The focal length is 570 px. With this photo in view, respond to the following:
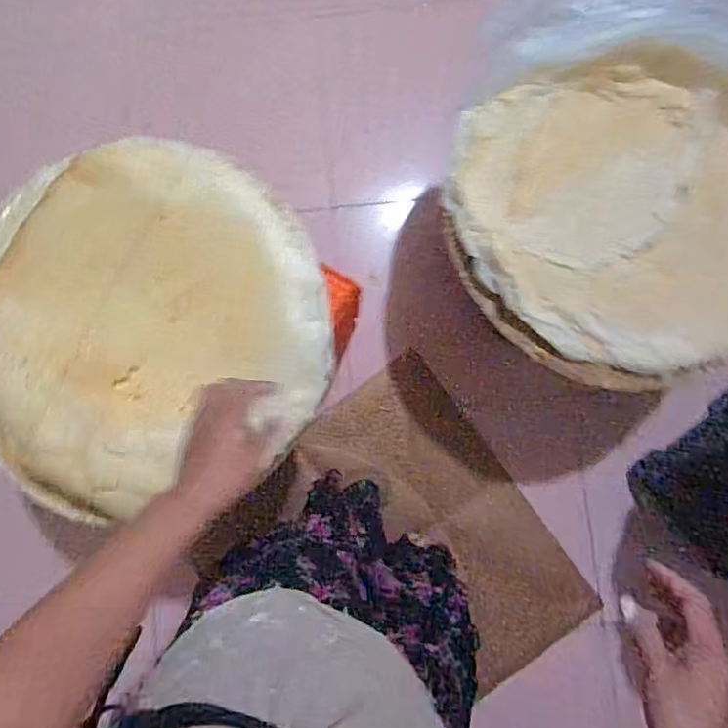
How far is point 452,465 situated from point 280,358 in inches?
24.00

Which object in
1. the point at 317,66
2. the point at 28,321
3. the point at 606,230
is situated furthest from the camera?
the point at 317,66

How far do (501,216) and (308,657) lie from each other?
0.580 m

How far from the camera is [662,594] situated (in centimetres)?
52.0

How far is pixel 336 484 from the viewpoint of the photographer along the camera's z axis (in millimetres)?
1141

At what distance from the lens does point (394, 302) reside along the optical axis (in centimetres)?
121.7

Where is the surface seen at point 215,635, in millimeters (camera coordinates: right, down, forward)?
(-142, 253, 554)

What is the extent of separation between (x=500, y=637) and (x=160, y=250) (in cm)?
91.7

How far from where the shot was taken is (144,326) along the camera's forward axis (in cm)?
71.6

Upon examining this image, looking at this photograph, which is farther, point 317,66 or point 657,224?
point 317,66

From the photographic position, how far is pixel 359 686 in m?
0.529

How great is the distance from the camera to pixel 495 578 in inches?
45.58

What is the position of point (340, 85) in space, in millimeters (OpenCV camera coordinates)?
(-53, -605, 1188)

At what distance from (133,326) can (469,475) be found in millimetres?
757

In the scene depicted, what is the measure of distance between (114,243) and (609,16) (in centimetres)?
74.1

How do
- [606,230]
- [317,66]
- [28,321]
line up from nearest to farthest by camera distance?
[28,321], [606,230], [317,66]

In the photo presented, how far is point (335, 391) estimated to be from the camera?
1.229 m

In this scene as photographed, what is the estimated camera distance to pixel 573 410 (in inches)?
48.94

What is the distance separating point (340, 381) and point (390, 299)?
205 millimetres

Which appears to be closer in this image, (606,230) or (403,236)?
(606,230)

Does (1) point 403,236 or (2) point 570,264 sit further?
(1) point 403,236

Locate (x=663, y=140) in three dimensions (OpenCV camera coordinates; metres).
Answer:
(0.401, -0.303, 0.779)

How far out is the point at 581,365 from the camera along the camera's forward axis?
782mm
